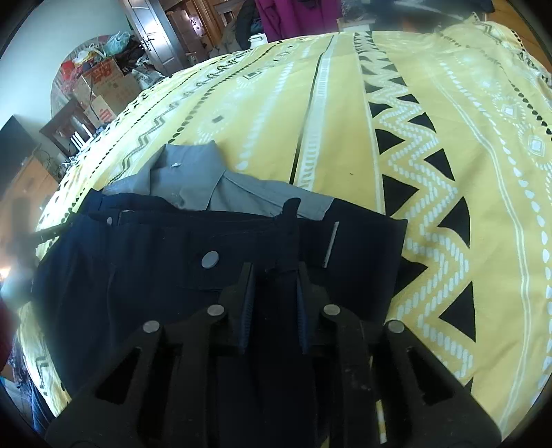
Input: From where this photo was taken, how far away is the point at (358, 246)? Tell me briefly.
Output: I'd estimate 14.4 centimetres.
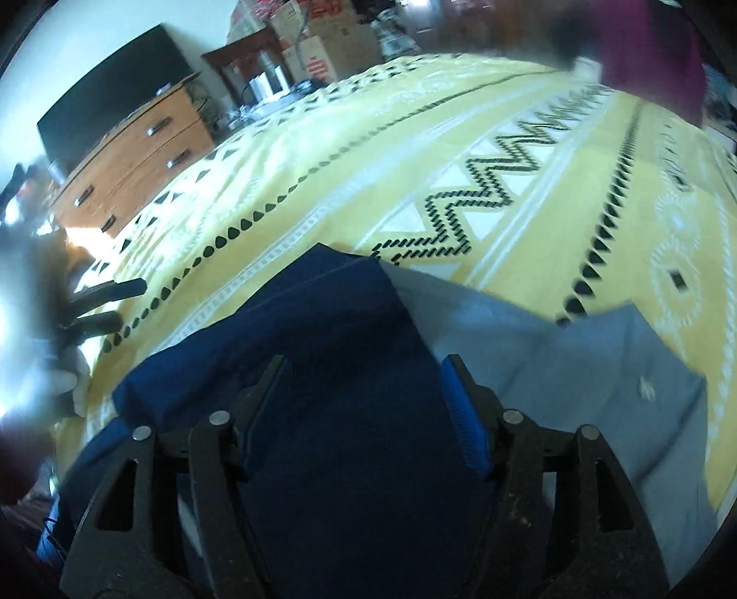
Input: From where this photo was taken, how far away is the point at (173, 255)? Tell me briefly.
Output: I'd estimate 34.8 centimetres.
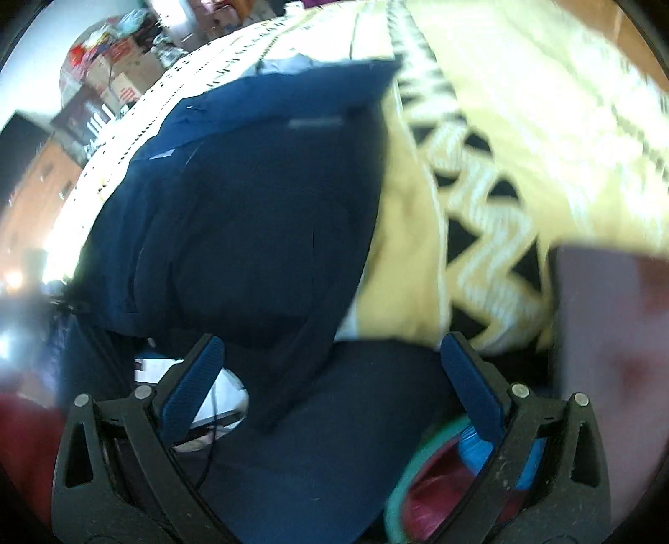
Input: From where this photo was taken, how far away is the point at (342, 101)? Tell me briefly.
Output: I'd estimate 28.3 centimetres.
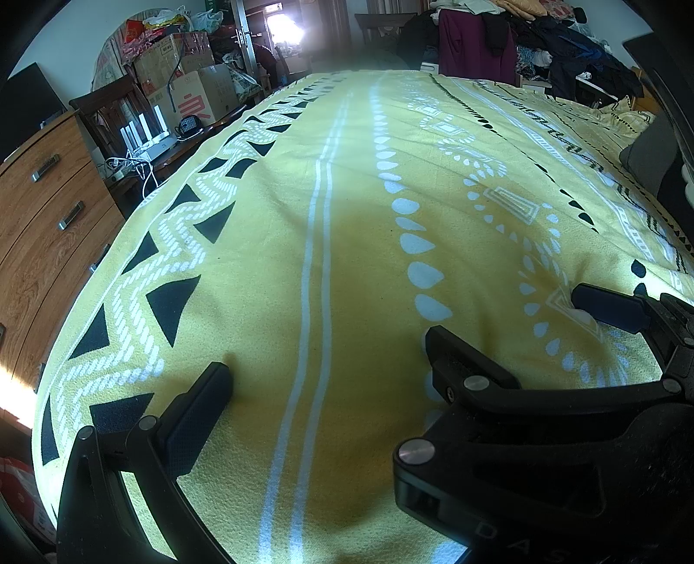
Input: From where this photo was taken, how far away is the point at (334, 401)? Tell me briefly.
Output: I'd estimate 10.6 centimetres.
